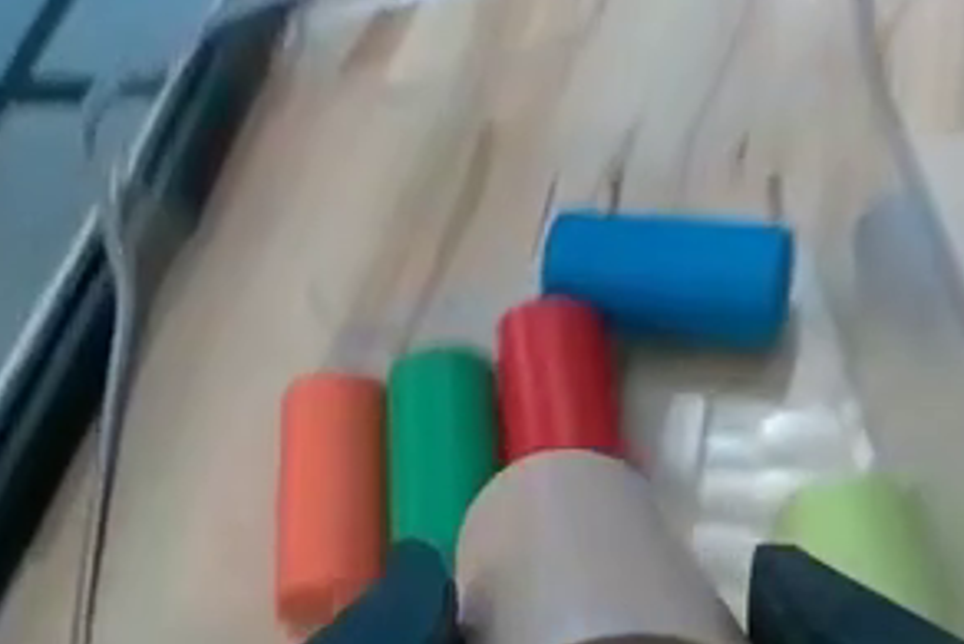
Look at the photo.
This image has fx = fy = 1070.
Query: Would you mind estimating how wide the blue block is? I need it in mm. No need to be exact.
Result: ~31mm
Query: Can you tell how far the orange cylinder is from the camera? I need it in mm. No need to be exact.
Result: ~263mm
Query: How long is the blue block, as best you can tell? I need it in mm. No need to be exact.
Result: ~62mm
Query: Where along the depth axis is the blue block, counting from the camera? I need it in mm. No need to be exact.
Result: ~270mm
